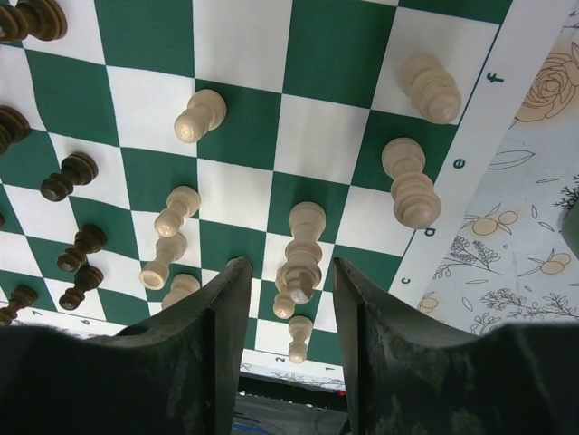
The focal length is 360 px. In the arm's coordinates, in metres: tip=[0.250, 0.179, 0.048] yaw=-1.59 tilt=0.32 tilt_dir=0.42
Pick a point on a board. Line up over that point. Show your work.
Board: at (236, 46)
Going straight down, the gripper lands at: (288, 267)
Offset right in the picture ≈ -0.025 m
Offset up in the picture ≈ 0.080 m
Picture right, in the arm's axes = (cos(yaw), sin(yaw)) = (cos(-1.59), sin(-1.59)) = (-0.019, -1.000)
Picture up, in the arm's axes = (-sin(yaw), cos(yaw)) = (1.000, -0.019)
Move = offset right * picture right + offset up * picture up = -0.025 * (-0.019, -1.000) + 0.080 * (1.000, -0.019) = (0.080, 0.023) m
Target = tip + move = (0.250, 0.179) + (0.080, 0.023) = (0.330, 0.202) m
Distance to move = sqrt(0.080^2 + 0.023^2) = 0.083 m
Already lined up (within 0.02 m)? 0.083 >= 0.02, so no
